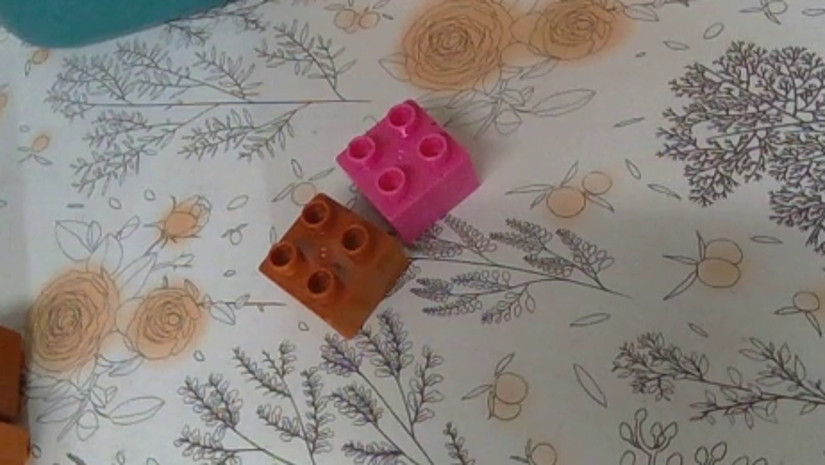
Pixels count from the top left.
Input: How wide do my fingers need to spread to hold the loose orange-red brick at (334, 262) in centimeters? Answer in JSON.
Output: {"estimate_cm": 3.7}
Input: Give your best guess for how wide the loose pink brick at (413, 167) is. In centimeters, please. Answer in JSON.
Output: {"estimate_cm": 3.1}
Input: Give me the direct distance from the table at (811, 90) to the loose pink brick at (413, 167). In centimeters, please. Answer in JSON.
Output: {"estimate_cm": 12.1}
